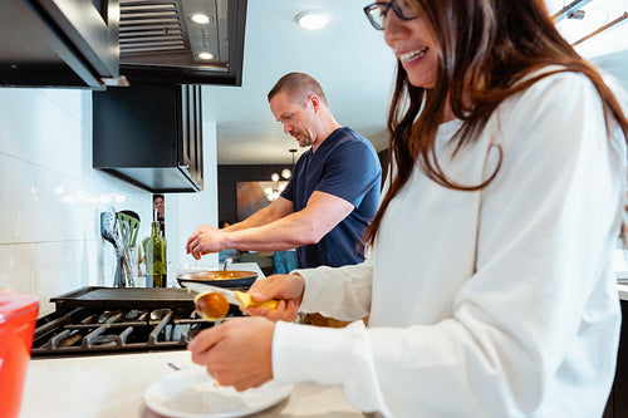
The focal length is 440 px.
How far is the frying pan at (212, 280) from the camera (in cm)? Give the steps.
Endpoints: (176, 277), (256, 280)
Actual size: about 31.1 cm
Size in the image = sqrt((256 - 176)^2 + (280 - 277)^2) = 80 px
Distance = focal length * actual size / size in the image = 440 * 31.1 / 80 = 171.1 cm
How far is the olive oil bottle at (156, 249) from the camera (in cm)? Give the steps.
Endpoints: (153, 220), (155, 287)
Actual size: about 31.7 cm
Size in the image = sqrt((155 - 153)^2 + (287 - 220)^2) = 67 px
Distance = focal length * actual size / size in the image = 440 * 31.7 / 67 = 208.2 cm
